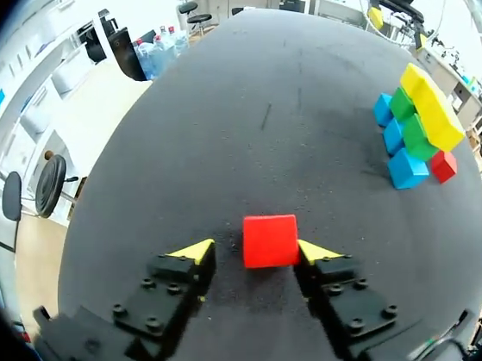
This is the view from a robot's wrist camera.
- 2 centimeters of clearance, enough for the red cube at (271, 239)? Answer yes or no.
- no
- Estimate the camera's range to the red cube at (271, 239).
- ~3.9 inches
